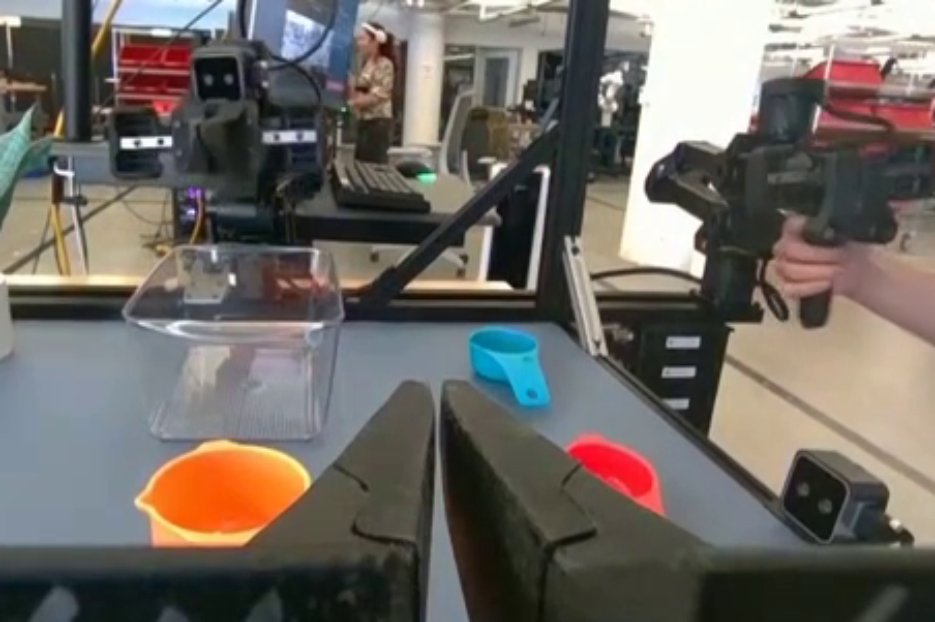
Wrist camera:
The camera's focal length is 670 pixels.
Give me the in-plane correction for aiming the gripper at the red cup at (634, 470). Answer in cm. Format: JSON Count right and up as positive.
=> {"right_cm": 16.0, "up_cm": -20.7}
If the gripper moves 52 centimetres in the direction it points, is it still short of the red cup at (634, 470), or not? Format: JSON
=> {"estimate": false}
